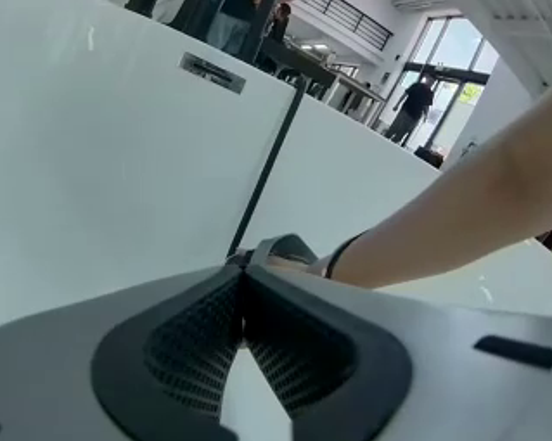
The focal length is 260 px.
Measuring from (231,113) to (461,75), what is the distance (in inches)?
227.65

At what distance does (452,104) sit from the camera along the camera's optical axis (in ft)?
14.387

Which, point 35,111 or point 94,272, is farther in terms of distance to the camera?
point 94,272

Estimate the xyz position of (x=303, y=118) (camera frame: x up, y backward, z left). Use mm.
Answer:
(171, -423, -51)

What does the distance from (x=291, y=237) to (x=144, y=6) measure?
41.3cm

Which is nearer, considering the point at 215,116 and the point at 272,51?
the point at 215,116

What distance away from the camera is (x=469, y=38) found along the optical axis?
3.715m

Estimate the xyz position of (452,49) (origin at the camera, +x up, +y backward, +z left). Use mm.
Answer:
(3143, -4069, -3715)

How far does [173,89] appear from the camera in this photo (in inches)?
13.01

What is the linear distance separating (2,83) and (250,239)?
1.621 feet

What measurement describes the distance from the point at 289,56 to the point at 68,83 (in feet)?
7.284

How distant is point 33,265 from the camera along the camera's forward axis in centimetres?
35.8

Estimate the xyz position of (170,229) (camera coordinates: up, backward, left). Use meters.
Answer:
(-0.020, -0.425, 0.176)

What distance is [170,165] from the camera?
37.9cm

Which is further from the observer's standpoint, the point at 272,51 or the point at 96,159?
the point at 272,51

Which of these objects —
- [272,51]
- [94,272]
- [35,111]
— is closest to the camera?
[35,111]

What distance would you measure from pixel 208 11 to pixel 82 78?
0.223m

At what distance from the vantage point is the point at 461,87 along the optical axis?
13.734 ft

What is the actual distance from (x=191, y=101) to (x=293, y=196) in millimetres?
244

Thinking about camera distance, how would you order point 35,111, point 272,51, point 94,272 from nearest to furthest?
1. point 35,111
2. point 94,272
3. point 272,51

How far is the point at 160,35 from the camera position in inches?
11.35

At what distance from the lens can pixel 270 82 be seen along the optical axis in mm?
377

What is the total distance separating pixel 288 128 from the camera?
16.51 inches
